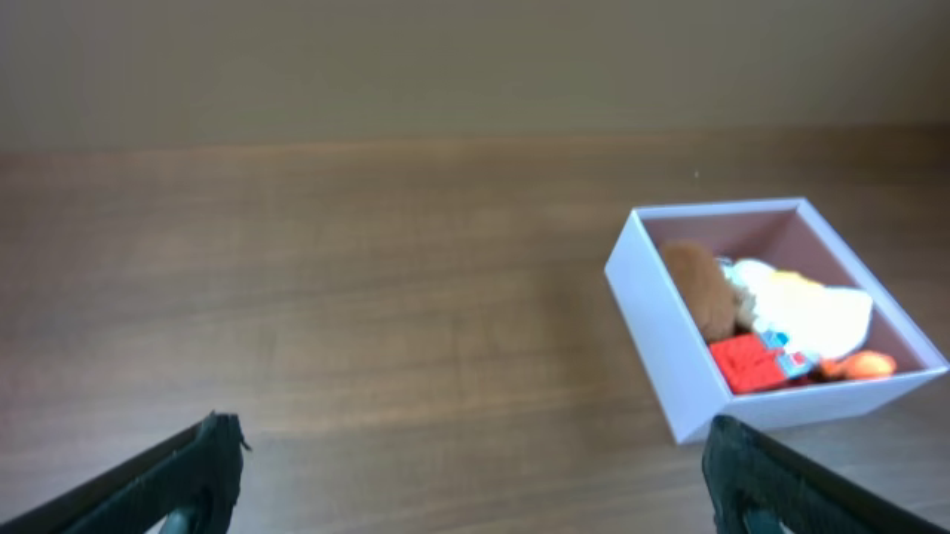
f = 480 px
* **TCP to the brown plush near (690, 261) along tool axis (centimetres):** 31
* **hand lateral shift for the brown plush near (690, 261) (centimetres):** 19 to the right
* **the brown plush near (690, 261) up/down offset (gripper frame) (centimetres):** 11 down
